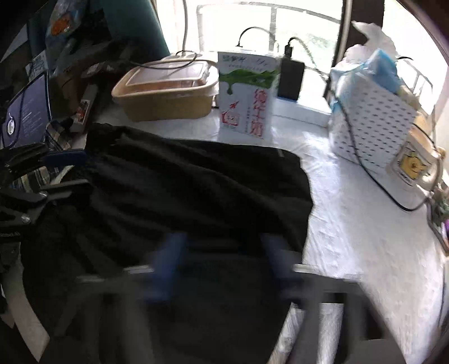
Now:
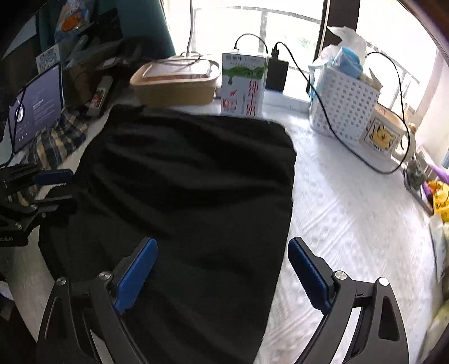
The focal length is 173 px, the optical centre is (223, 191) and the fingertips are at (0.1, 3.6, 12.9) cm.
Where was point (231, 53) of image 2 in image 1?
[229, 53]
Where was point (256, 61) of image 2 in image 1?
[263, 63]
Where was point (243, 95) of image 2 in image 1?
[247, 108]
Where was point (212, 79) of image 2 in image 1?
[208, 86]
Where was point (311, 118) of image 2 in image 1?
[331, 136]
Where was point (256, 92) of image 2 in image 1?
[263, 105]
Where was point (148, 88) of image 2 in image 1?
[133, 100]
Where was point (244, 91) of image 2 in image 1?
[248, 103]
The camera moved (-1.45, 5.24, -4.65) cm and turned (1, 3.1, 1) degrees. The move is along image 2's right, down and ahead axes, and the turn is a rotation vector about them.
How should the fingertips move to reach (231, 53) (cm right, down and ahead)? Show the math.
In image 1: (229, 53)
Lens distortion: too large to triangulate
Depth ≈ 18.4 cm
Right of the camera ≈ 1.1 cm
Down from the camera ≈ -19.1 cm
From the fingertips = (right, down, depth) − fingertips = (1.1, -19.1, 18.4) − (0.1, 3.6, 12.9) = (1.0, -22.7, 5.5) cm
Would closing now pinch that exact spot? no
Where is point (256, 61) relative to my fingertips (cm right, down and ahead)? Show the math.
In image 1: (263, 63)
Lens distortion: too large to triangulate
Depth ≈ 18.3 cm
Right of the camera ≈ 4.5 cm
Down from the camera ≈ -17.7 cm
From the fingertips = (right, down, depth) − fingertips = (4.5, -17.7, 18.3) − (0.1, 3.6, 12.9) = (4.4, -21.3, 5.4) cm
Would closing now pinch that exact spot? no
